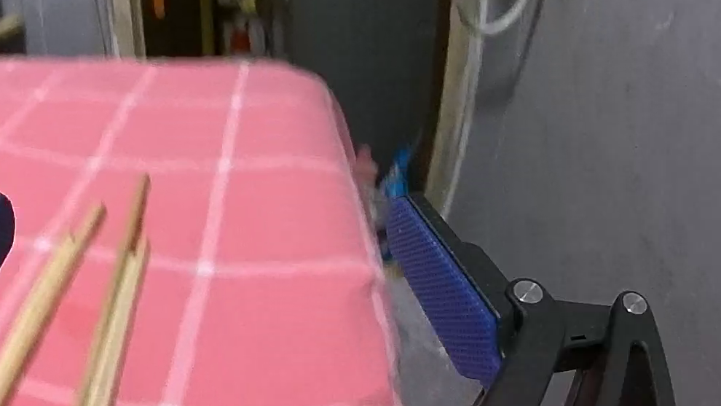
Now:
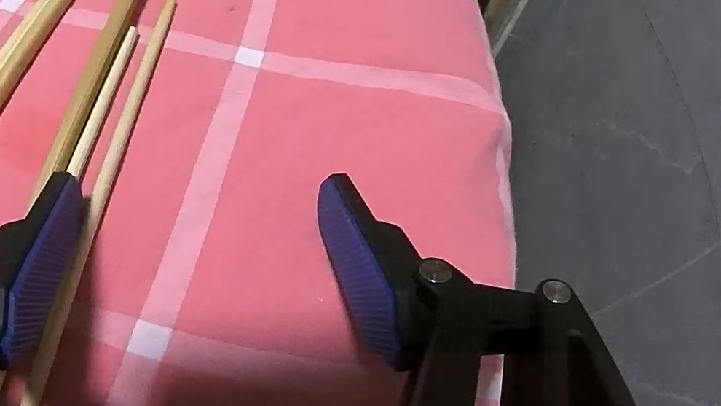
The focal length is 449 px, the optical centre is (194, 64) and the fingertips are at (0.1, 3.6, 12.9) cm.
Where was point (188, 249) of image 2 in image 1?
[182, 372]
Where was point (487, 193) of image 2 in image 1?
[367, 319]
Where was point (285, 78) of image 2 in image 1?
[230, 276]
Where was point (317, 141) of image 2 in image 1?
[254, 309]
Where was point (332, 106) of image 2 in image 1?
[260, 289]
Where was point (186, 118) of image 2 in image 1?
[169, 307]
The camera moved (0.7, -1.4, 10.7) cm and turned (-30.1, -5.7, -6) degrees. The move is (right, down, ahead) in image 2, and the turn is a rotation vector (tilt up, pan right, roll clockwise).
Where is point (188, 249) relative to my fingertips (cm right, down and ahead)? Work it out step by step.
Match in image 1: (182, 372)
Lens distortion: too large to triangulate
Depth by eye ~ 11.5 cm
Right of the camera ~ -0.2 cm
Down from the camera ~ 5.0 cm
From the fingertips = (right, down, depth) - fingertips = (-0.2, 5.0, 11.5) - (0.1, 3.6, 12.9) = (-0.3, 1.4, -1.4) cm
Would closing now pinch that exact spot? yes
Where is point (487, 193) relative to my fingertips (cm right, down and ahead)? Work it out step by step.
Match in image 1: (367, 319)
Lens distortion: too large to triangulate
Depth by eye ~ 11.8 cm
Right of the camera ~ 9.5 cm
Down from the camera ~ 4.2 cm
From the fingertips = (right, down, depth) - fingertips = (9.5, 4.2, 11.8) - (0.1, 3.6, 12.9) = (9.4, 0.6, -1.1) cm
Would closing now pinch that exact spot? no
